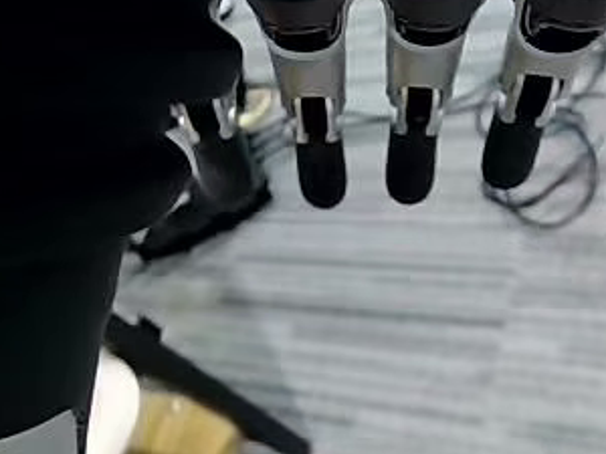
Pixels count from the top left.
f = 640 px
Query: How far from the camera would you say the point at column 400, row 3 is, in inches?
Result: 4.8 in
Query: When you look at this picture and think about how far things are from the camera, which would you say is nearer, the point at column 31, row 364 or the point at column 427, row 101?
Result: The point at column 31, row 364
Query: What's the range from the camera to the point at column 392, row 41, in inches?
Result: 5.9 in
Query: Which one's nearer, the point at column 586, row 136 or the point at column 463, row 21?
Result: The point at column 463, row 21
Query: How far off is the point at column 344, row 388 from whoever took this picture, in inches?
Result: 30.1 in
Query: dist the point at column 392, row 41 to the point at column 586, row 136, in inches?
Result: 30.1 in
